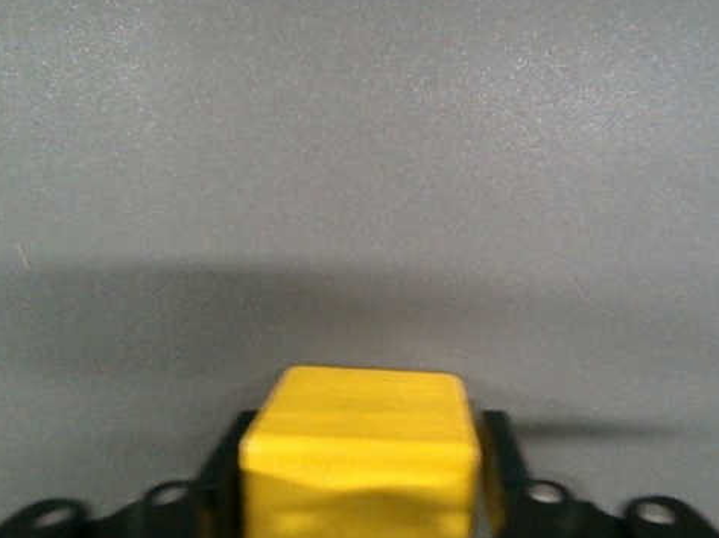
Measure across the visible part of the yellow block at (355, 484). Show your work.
Actual size ≈ 4.8 cm
Edges: (245, 484), (475, 484)
Apparent size = 475 − 245 = 230 px
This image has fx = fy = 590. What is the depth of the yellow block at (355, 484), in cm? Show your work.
Depth = focal length × actual size / apparent size = 590 × 4.8 / 230 = 12.3 cm
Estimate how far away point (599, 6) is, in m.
0.165
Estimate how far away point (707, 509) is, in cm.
17.9
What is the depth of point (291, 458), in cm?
12.2
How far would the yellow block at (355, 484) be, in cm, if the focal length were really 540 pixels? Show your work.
Depth = focal length × actual size / apparent size = 540 × 4.8 / 230 = 11.3 cm
